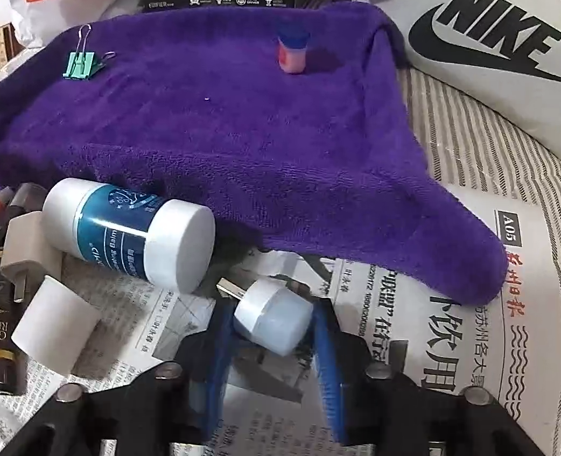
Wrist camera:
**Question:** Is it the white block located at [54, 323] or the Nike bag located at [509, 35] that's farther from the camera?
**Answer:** Nike bag

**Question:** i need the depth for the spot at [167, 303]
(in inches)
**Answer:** 5.2

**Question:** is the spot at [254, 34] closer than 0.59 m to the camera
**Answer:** Yep

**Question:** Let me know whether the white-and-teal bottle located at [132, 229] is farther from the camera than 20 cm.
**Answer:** Nope

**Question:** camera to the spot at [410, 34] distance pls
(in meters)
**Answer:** 0.221

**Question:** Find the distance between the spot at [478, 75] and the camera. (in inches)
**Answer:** 8.0

